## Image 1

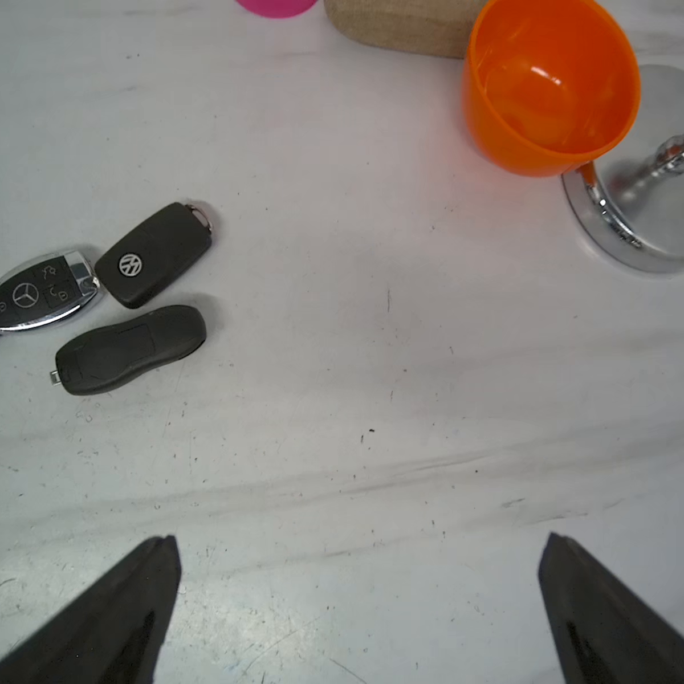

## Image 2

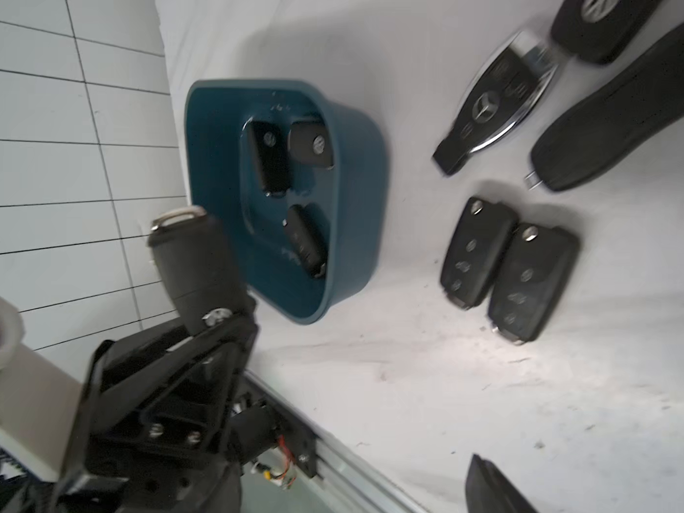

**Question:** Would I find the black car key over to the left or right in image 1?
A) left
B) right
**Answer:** A

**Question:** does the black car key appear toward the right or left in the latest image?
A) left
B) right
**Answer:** B

